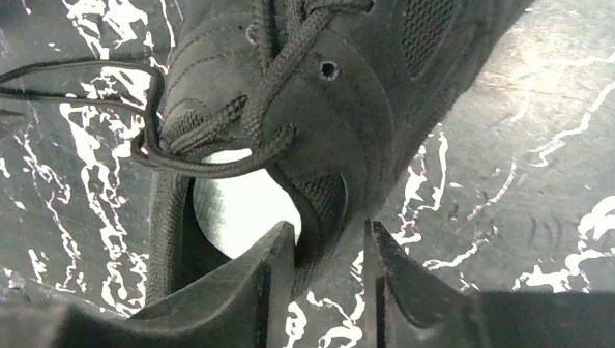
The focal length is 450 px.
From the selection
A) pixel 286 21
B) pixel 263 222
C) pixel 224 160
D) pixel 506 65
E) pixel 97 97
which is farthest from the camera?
pixel 97 97

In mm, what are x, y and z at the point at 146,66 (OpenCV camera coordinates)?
(-80, -54, 232)

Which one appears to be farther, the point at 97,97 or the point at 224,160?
the point at 97,97

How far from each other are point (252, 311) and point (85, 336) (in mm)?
47

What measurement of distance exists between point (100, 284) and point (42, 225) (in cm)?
6.5

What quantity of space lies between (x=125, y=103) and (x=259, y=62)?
17.8 cm

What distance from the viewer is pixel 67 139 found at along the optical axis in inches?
11.30

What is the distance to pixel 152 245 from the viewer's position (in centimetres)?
16.0

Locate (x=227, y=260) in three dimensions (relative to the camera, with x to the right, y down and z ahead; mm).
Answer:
(-29, 32, 170)

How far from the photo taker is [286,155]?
0.103m

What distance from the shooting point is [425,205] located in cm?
22.7

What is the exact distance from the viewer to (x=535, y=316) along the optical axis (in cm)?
3.2

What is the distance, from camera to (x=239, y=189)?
142mm

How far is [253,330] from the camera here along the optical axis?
0.264 ft

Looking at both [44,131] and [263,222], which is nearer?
[263,222]

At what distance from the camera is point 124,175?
290 millimetres

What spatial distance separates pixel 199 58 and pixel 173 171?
32mm

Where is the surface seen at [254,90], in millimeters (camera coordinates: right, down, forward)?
(-11, -18, 99)

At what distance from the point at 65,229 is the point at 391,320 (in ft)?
1.111

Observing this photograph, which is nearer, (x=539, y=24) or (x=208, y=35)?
(x=208, y=35)

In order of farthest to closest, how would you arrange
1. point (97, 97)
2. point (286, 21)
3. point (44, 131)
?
point (44, 131), point (97, 97), point (286, 21)

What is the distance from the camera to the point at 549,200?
202 mm
